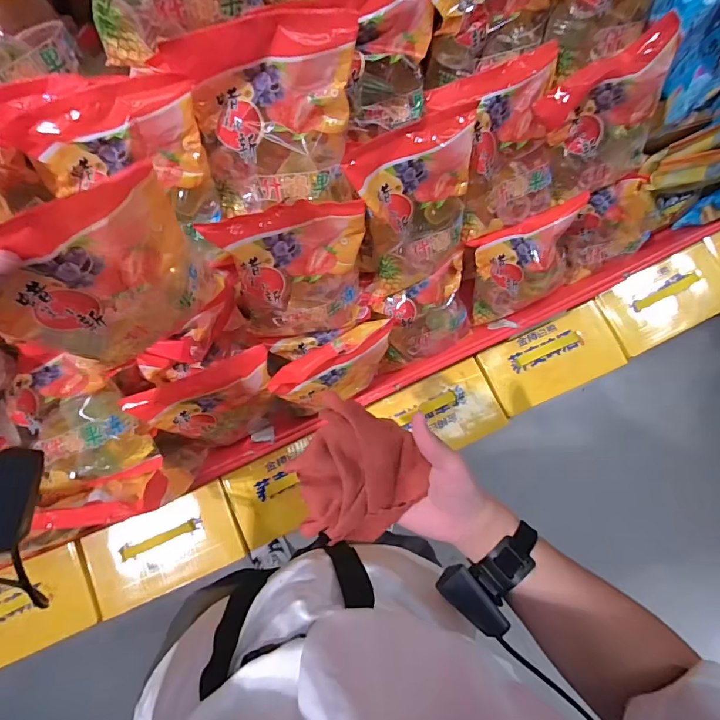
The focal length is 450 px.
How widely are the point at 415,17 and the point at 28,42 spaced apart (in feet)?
1.215

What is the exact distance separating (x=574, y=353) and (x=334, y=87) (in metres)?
0.514

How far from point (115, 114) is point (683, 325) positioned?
2.903ft

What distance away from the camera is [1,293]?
32.0cm

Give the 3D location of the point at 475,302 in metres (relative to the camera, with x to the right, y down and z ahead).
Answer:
(0.179, -0.090, 0.691)

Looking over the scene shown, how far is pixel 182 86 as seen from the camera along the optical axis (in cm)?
39.7

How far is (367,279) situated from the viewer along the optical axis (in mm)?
627

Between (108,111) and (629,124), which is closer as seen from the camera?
(108,111)

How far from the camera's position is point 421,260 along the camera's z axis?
0.574m

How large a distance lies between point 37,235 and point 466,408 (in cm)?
56.9

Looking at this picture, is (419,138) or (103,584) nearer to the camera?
(419,138)

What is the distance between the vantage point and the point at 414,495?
1.445ft

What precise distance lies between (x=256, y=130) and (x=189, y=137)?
6.3 cm

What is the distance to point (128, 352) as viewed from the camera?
0.436 m

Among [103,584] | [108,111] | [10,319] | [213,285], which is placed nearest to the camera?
[10,319]

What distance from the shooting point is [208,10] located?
1.295ft

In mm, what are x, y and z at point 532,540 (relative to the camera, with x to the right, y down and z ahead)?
(164, 171, 422)

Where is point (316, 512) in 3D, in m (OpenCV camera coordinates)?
(-0.043, 0.149, 0.436)

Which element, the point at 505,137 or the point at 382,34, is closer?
the point at 382,34

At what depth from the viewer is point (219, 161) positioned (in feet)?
1.516

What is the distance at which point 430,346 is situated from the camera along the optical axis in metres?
0.650

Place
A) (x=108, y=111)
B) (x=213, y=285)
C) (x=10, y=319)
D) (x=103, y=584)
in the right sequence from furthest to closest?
(x=103, y=584) > (x=213, y=285) > (x=108, y=111) > (x=10, y=319)

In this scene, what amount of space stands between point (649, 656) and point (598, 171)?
557mm
